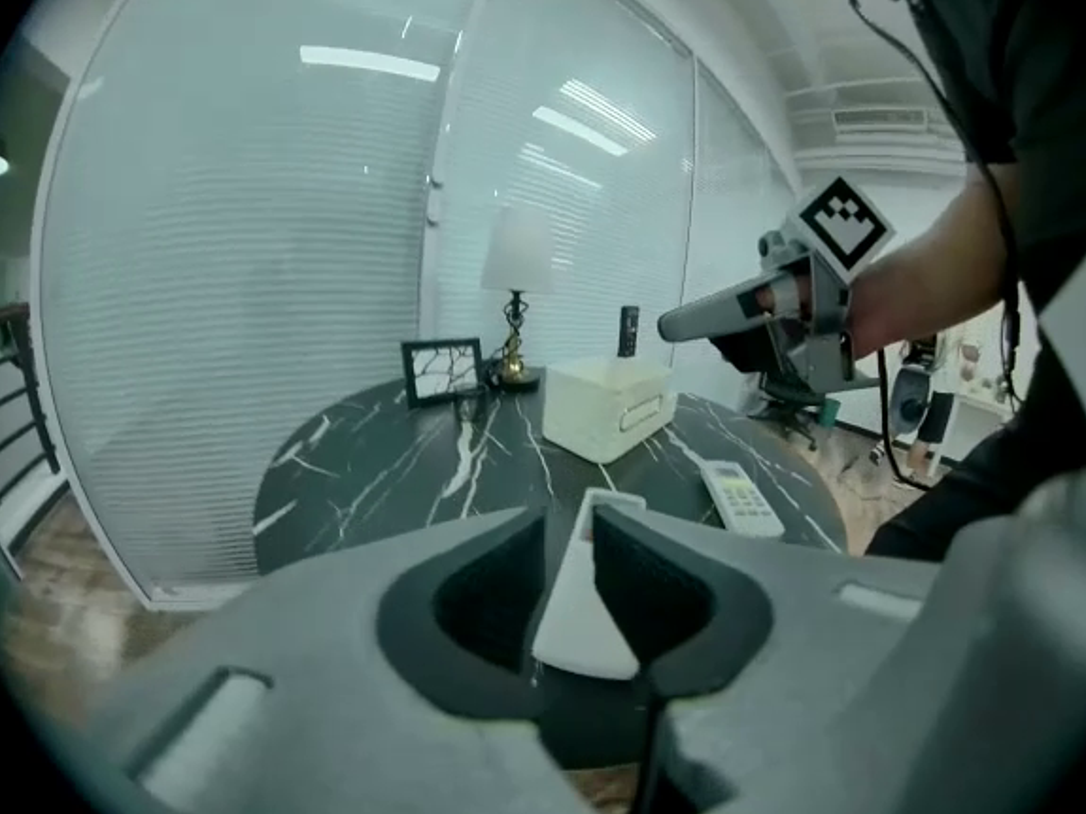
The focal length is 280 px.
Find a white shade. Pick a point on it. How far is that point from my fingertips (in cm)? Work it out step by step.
Where the fingertips would meet: at (591, 503), depth ≈ 11.0 cm
White shade: at (522, 242), depth ≈ 51.6 cm
Forward = object depth - fingertip depth = 51.6 - 11.0 = 40.6 cm
Right of the fingertips ≈ -10.3 cm
Down from the fingertips ≈ -30.4 cm
Distance = sqrt(forward^2 + right^2 + down^2) = sqrt(40.6^2 + (-10.3)^2 + (-30.4)^2) = 51.8 cm
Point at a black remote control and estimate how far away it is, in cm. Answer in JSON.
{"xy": [626, 346], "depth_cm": 50.2}
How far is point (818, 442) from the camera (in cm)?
212.1
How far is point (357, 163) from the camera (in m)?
0.454
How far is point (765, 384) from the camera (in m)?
2.280
